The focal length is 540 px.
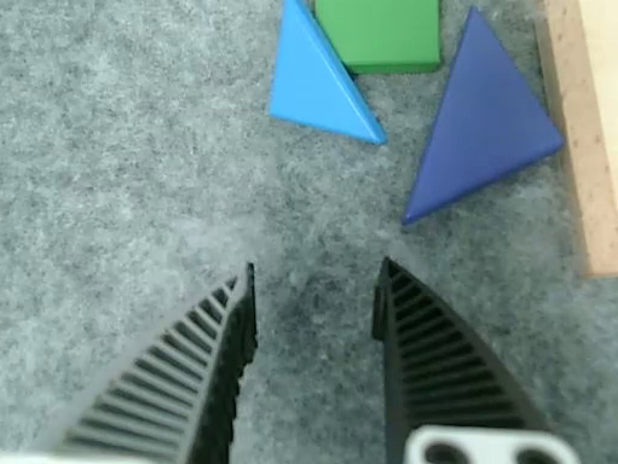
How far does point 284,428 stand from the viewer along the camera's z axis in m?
0.143

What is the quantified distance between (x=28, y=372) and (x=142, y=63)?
0.315 feet

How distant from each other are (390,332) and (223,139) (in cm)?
8.3

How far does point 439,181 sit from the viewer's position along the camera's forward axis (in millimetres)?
146

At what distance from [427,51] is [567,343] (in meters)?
0.088

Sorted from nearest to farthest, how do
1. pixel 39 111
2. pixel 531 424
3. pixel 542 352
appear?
pixel 531 424 < pixel 542 352 < pixel 39 111

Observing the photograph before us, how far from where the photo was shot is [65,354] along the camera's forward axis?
0.154 metres

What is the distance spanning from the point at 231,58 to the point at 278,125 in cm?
2.7

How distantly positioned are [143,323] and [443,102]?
0.103 meters

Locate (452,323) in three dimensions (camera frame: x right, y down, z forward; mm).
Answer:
(28, 18, 106)

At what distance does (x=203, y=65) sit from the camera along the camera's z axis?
167mm

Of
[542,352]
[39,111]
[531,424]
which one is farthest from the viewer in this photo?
[39,111]

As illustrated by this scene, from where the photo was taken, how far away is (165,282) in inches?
6.06

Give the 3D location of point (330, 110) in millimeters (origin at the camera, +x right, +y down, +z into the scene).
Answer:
(6, -34, 150)

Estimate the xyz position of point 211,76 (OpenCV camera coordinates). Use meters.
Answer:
(-0.030, -0.047, 0.166)

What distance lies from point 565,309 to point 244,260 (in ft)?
0.285

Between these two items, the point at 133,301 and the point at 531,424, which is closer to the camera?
the point at 531,424

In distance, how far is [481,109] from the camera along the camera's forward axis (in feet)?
0.488

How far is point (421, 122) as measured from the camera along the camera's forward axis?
0.156 meters

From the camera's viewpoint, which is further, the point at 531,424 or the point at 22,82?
the point at 22,82

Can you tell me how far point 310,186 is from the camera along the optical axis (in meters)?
0.155

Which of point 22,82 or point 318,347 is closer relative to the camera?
point 318,347

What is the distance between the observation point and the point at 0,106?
0.170 meters
